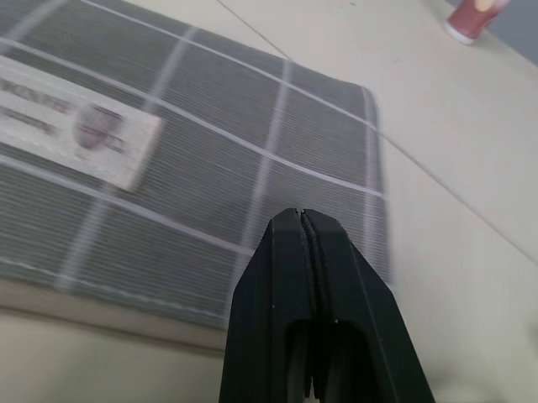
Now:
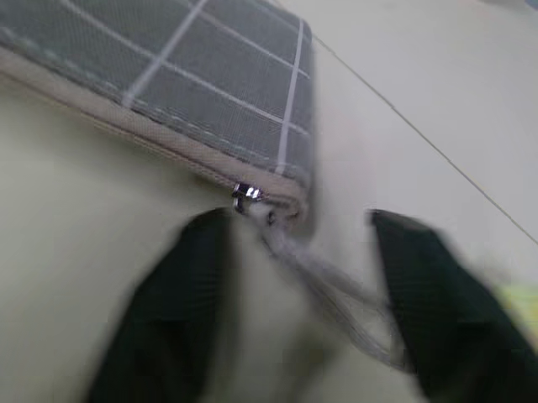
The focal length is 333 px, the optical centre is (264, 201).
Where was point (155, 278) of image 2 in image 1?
on the gripper
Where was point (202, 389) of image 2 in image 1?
on the gripper
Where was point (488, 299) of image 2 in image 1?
on the gripper
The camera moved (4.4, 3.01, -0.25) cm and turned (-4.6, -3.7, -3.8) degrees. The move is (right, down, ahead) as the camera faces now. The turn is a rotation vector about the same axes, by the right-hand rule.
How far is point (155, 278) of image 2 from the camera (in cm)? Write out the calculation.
Same point in image 1: it moves with the camera, so can't triangulate
Depth by eye: about 6.9 cm
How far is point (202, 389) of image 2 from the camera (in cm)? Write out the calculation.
Same point in image 1: it moves with the camera, so can't triangulate
Depth by eye: about 7.0 cm
